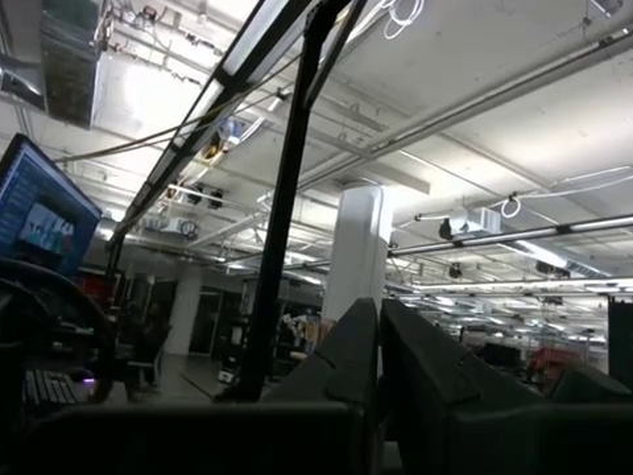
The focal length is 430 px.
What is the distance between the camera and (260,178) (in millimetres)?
4991

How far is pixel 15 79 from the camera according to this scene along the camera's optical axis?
12.258 feet

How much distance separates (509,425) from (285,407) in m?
0.023

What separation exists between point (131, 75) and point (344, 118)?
6.122 feet

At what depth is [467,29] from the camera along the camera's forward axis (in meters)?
2.442

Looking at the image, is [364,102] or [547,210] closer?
[364,102]

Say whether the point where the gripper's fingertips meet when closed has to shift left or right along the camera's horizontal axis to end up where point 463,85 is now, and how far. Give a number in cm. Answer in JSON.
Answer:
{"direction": "right", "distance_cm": 98.1}

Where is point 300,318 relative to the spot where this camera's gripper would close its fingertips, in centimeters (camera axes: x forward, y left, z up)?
(475.7, 20.0, -90.1)

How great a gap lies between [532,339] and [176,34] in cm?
488.9

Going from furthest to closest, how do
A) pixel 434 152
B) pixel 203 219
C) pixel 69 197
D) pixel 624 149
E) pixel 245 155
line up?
1. pixel 203 219
2. pixel 245 155
3. pixel 434 152
4. pixel 624 149
5. pixel 69 197

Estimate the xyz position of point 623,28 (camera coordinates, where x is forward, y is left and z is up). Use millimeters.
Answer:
(1774, -1329, 908)

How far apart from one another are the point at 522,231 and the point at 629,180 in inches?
43.44

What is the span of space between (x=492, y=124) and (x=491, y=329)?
2928mm

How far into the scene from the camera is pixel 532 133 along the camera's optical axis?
3.150 metres

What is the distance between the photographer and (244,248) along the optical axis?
17.405 ft

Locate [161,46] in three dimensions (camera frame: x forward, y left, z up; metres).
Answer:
(3.378, 1.198, 1.477)

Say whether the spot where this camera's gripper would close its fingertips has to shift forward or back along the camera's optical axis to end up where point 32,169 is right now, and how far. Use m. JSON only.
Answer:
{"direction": "forward", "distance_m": 0.888}

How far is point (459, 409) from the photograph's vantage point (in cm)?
5.6

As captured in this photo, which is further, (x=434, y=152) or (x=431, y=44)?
(x=434, y=152)

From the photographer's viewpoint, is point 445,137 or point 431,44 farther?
point 445,137

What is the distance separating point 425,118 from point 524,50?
704 mm

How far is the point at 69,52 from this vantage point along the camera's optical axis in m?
3.287

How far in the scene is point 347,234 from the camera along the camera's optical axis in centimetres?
425.0

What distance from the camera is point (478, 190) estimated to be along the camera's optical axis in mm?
4148

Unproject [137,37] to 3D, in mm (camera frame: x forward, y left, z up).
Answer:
(3298, 1347, 1509)

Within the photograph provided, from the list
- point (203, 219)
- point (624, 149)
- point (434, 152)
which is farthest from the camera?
point (203, 219)

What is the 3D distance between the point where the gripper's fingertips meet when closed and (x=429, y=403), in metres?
0.044
